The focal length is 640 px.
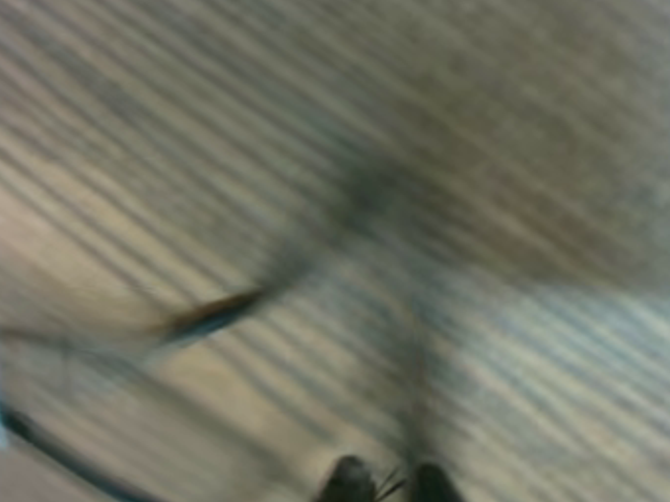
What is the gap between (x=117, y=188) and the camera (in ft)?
0.531

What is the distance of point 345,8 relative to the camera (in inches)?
4.71

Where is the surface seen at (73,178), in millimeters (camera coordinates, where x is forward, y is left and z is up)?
(166, 64, 18)

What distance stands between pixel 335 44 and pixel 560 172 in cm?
4.9

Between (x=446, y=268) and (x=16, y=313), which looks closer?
(x=446, y=268)

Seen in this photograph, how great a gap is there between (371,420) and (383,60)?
95mm

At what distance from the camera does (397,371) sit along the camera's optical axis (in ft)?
0.518

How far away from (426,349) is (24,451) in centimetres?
16.7

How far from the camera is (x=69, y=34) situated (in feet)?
0.476

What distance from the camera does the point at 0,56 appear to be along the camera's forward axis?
0.509 ft

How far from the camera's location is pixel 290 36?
0.414 ft

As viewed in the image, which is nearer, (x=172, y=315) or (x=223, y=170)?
(x=223, y=170)

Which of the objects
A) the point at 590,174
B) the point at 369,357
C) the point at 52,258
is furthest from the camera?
the point at 52,258

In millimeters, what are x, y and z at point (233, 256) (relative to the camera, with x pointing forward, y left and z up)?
(159, 24, -2)

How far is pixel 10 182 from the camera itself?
6.88 inches

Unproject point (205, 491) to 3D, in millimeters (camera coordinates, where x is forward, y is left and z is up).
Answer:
(212, 41, -78)

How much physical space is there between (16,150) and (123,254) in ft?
0.117

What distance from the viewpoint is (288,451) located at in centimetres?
18.8

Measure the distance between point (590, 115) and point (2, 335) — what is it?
0.185m

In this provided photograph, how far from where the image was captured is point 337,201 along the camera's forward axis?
14.0 centimetres

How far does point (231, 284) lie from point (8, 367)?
0.325 feet

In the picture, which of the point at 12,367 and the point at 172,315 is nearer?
the point at 172,315

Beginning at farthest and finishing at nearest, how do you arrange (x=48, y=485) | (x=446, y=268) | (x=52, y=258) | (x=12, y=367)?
1. (x=48, y=485)
2. (x=12, y=367)
3. (x=52, y=258)
4. (x=446, y=268)
